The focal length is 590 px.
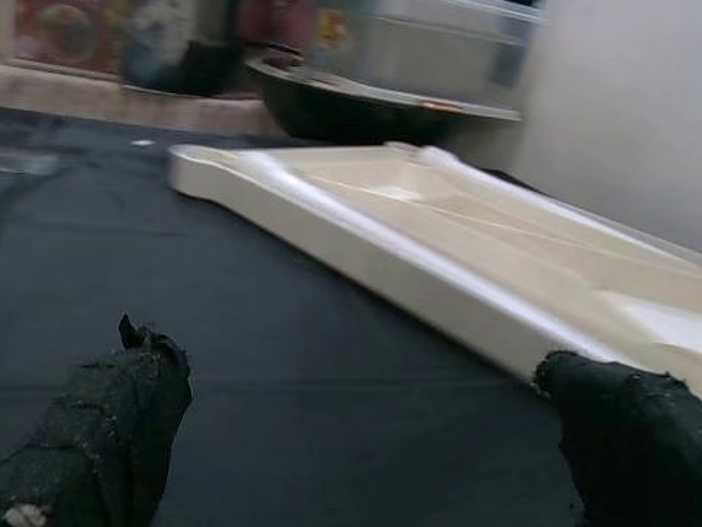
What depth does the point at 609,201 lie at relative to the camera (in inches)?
30.44

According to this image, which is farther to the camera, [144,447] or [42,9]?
[42,9]

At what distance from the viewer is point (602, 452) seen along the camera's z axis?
0.283 feet

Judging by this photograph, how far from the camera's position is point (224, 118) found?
102.6cm

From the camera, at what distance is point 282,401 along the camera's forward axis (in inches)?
11.27

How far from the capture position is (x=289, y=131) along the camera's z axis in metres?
0.883

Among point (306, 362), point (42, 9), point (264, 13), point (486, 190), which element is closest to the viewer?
point (306, 362)

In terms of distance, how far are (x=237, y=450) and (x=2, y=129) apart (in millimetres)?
512

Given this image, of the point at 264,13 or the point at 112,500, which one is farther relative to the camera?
the point at 264,13

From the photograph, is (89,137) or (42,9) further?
(42,9)

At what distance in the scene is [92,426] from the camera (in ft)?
0.228

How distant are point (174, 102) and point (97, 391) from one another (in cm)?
99.3

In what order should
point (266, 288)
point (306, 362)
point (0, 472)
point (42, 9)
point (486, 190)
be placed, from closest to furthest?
point (0, 472), point (306, 362), point (266, 288), point (486, 190), point (42, 9)

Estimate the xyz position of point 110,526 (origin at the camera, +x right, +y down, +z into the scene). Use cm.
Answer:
(-2.9, 3.2, 6.9)

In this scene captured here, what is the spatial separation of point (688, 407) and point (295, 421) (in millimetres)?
216

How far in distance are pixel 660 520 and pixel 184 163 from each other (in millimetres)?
475

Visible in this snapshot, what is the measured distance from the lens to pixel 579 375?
0.094 metres

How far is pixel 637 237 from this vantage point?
53.9 cm

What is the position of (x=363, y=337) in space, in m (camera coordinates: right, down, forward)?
(0.008, 0.046, 0.364)

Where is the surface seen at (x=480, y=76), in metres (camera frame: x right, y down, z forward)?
(0.183, -0.264, 0.851)

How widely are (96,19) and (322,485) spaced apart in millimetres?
931

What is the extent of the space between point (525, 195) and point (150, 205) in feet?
1.225

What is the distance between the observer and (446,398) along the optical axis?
0.322 meters
